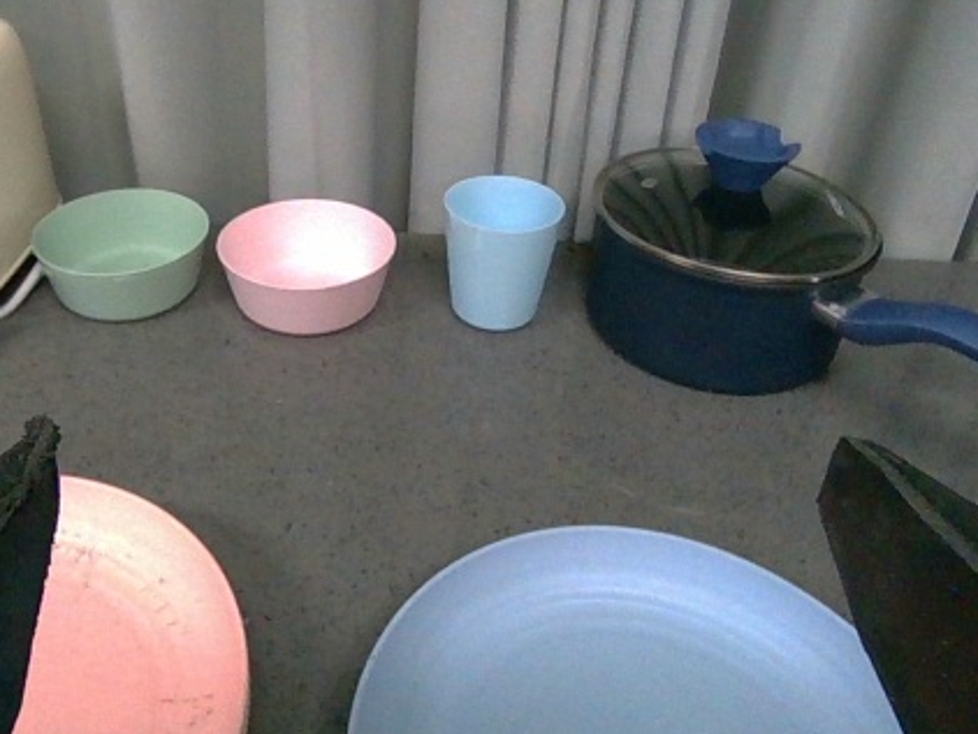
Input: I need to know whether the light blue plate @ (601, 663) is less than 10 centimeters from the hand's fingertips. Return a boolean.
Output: false
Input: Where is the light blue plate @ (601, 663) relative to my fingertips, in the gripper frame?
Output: right 9.4 centimeters, down 27.1 centimeters, forward 17.2 centimeters
